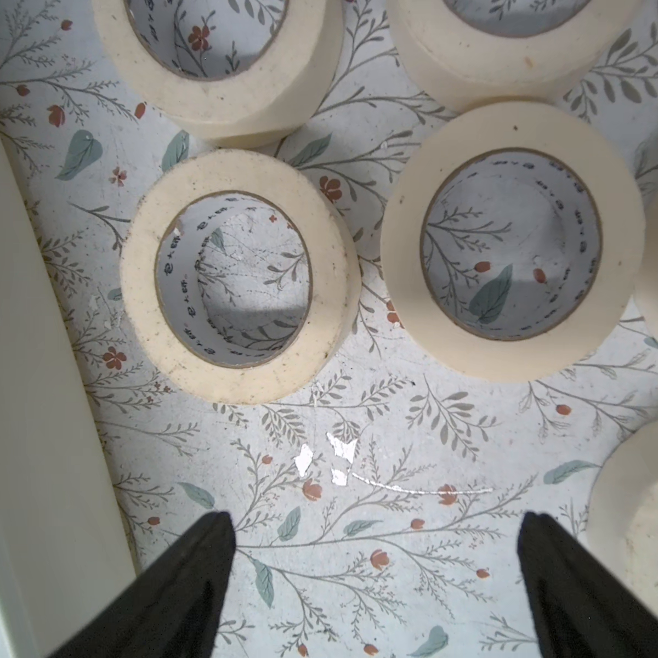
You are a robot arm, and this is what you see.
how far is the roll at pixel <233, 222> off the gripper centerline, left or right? Left: 88 millimetres.
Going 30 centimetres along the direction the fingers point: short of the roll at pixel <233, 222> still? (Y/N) N.
